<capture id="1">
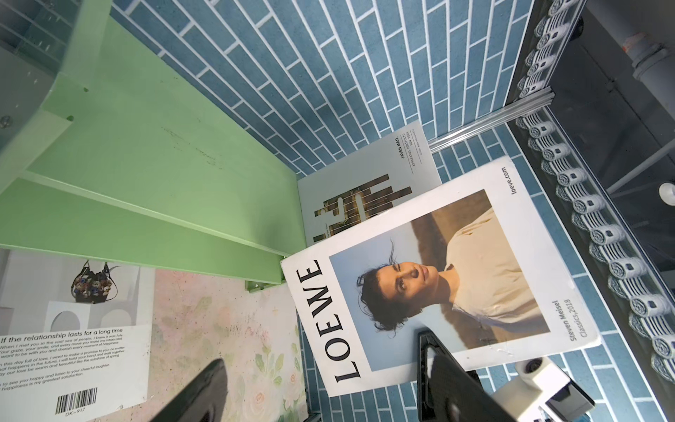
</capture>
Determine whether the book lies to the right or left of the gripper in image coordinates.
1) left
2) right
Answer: 2
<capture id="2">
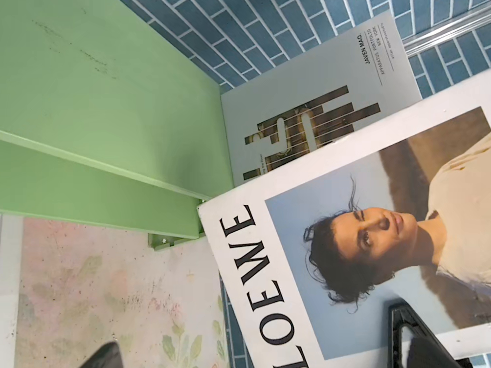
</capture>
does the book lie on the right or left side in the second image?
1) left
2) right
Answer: 2
